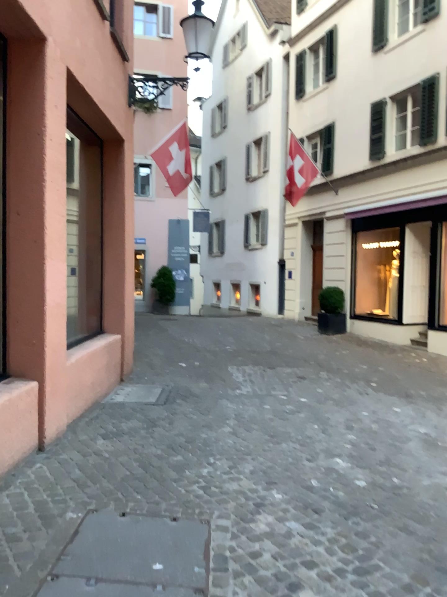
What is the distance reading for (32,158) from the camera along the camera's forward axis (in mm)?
3848

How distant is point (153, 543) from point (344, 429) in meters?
2.79

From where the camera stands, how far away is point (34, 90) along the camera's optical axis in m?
3.83

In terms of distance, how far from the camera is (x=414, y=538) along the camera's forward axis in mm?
2834

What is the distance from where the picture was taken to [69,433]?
416 centimetres

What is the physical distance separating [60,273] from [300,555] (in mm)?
2849

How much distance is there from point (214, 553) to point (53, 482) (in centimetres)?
123

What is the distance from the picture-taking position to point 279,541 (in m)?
2.67

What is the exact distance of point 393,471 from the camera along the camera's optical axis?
3.91 m

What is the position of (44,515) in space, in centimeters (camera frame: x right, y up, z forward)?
(-98, -122, 273)

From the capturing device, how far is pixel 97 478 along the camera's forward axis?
330 centimetres

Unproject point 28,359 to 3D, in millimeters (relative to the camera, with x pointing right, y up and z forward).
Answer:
(-1521, -524, 3885)

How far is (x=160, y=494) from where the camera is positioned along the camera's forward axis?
3135 millimetres

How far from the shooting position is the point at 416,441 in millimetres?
4742

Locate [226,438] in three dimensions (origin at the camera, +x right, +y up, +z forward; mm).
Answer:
(28, -1277, 4340)

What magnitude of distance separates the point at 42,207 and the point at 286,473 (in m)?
2.75
